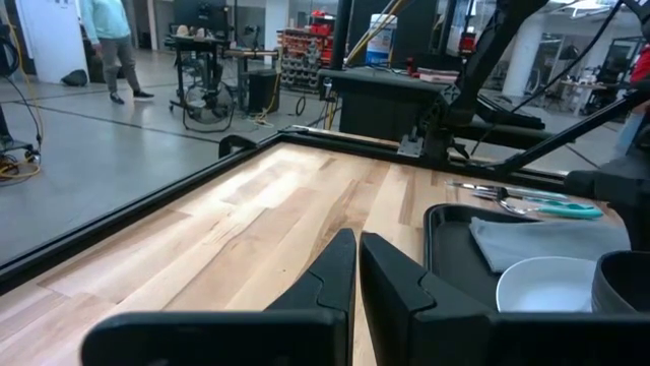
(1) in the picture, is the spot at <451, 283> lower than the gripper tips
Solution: yes
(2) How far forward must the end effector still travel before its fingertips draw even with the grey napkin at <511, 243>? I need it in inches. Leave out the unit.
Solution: 11.9
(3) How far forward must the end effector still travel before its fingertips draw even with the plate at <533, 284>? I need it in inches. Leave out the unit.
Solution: 7.8
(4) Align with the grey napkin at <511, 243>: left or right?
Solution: right
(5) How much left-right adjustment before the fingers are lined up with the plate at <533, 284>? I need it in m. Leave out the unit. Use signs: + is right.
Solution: 0.211
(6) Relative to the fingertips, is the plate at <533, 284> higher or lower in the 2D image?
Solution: lower
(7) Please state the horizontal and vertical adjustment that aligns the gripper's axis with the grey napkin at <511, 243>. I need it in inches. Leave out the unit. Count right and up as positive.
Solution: [9.6, -6.8]
